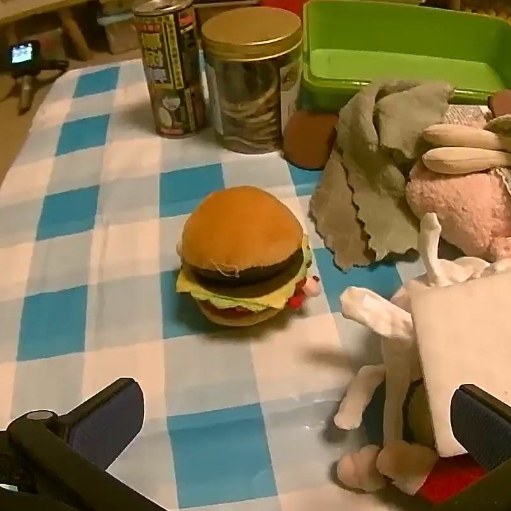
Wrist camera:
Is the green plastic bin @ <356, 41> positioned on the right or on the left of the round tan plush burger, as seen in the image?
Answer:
right
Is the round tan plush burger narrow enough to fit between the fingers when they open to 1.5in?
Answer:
nope
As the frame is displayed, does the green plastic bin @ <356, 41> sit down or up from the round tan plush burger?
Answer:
up
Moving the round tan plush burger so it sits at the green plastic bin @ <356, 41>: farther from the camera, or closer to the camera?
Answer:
farther
